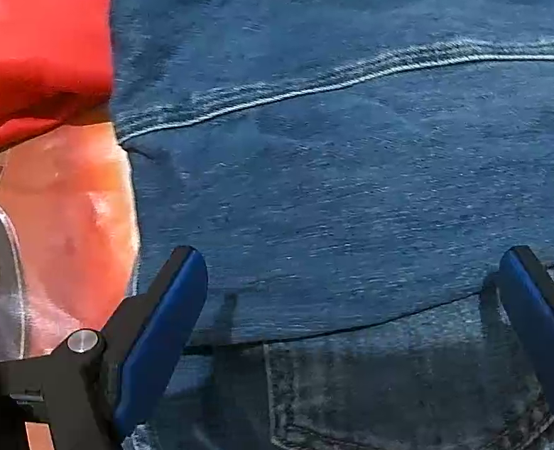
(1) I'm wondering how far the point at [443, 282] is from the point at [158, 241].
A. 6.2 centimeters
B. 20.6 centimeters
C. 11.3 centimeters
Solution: C. 11.3 centimeters
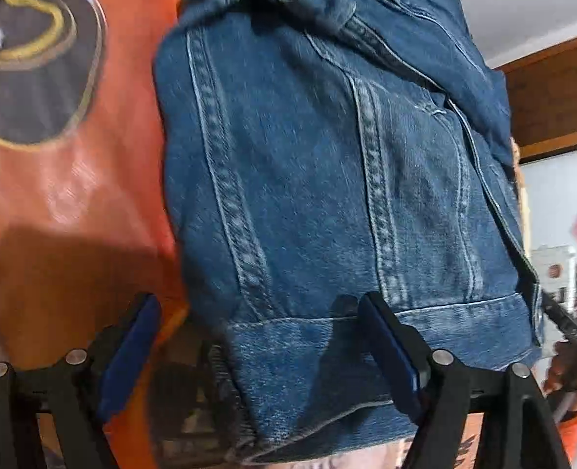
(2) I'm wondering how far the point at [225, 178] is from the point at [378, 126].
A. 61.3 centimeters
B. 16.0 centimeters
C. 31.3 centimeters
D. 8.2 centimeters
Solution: D. 8.2 centimeters
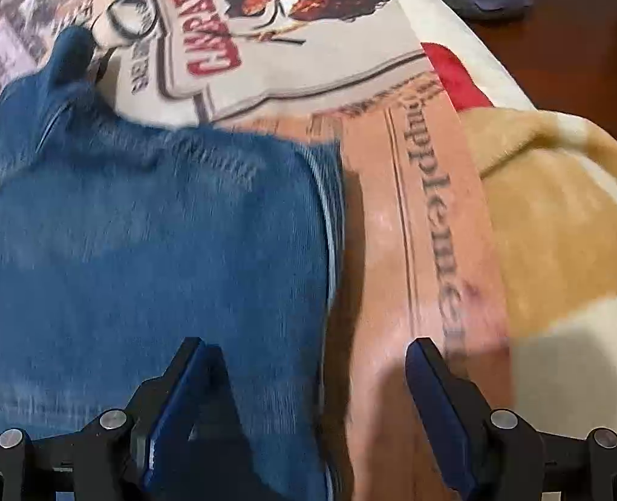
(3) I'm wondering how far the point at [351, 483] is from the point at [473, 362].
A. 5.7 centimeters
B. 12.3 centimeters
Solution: A. 5.7 centimeters
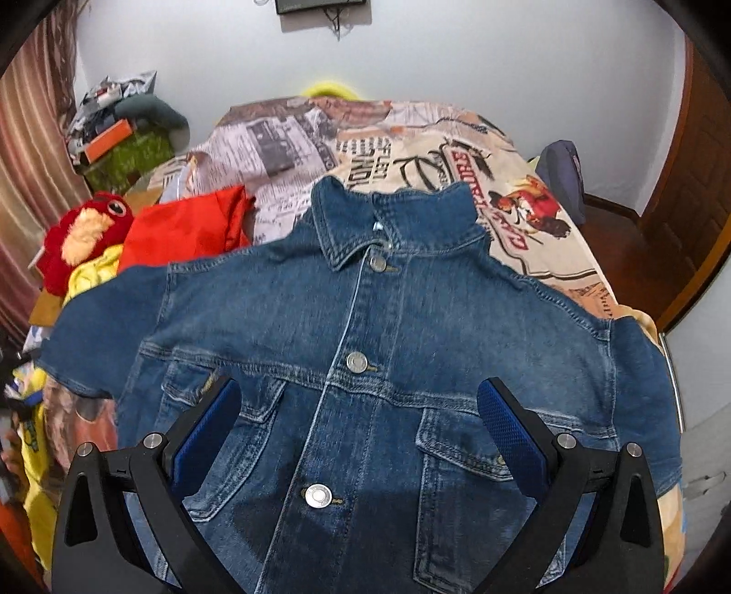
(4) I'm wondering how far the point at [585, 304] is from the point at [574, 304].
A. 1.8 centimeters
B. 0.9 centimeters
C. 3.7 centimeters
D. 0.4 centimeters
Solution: C. 3.7 centimeters
